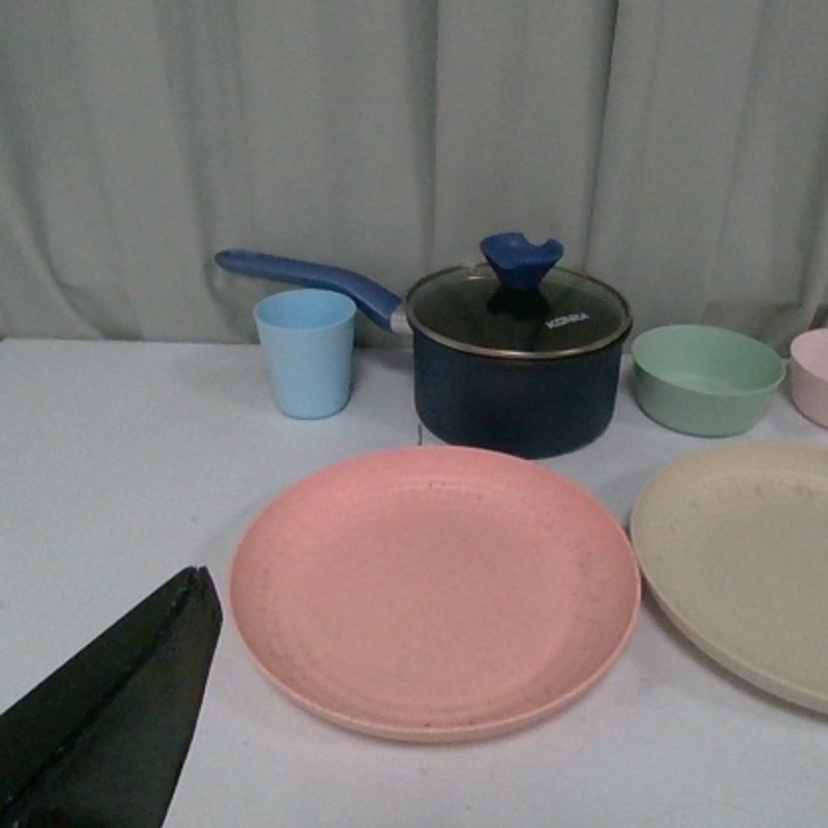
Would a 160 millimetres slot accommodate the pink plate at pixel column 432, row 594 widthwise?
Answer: Nope.
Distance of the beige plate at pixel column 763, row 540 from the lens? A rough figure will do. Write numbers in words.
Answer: Five hundred two millimetres.
